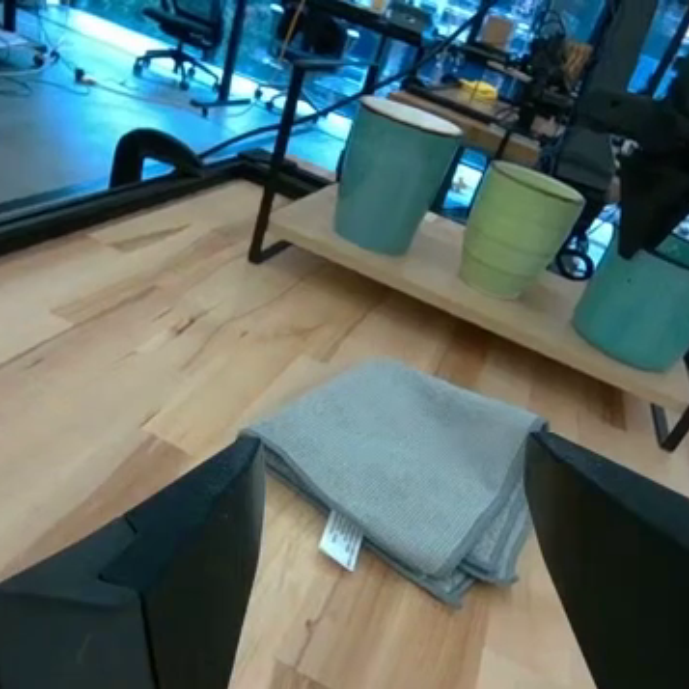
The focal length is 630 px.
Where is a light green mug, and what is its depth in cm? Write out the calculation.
Pixel: (520, 230)
Opposite edges: (471, 211), (555, 254)
Size in pixels = √((555 − 471)² + (254 − 211)²) = 94 px
Actual size ≈ 8.3 cm
Depth = focal length × actual size / size in pixels = 630 × 8.3 / 94 = 55.6 cm
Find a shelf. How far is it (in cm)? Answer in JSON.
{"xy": [377, 265], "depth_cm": 55.4}
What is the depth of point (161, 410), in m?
0.373
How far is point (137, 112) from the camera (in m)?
3.889
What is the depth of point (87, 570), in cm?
6.2
